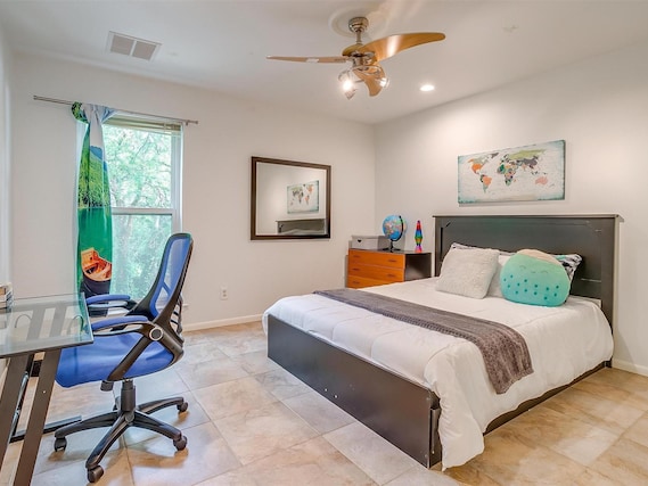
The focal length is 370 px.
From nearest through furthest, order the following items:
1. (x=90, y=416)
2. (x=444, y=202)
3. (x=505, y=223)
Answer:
(x=90, y=416) < (x=505, y=223) < (x=444, y=202)

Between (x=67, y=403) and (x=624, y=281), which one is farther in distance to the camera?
(x=624, y=281)

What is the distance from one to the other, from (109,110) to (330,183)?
8.30 feet

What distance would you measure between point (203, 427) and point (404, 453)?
109 cm

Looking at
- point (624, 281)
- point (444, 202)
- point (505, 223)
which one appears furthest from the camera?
point (444, 202)

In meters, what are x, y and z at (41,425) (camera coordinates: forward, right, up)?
(1.28, -1.02, -0.66)

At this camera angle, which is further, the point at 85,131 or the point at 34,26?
the point at 85,131

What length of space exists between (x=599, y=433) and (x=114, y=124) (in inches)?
167

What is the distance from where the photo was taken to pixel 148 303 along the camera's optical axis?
216 centimetres

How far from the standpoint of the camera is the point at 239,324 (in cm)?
400

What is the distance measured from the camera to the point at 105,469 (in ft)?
5.42

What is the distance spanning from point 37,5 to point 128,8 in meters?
0.57

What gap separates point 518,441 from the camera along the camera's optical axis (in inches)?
78.0

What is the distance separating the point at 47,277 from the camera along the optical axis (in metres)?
3.02

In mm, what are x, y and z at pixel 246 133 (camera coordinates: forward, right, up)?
(4011, -859, 1206)

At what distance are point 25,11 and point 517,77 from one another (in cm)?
389

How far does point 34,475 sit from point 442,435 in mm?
1849

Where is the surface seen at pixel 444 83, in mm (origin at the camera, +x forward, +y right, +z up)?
(3557, 1148, 1525)

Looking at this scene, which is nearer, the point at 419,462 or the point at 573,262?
the point at 419,462

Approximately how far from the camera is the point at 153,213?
3564 mm

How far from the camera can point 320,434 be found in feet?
6.55

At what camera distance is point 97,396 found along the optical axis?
2356 mm

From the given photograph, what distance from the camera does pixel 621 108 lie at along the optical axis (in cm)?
294
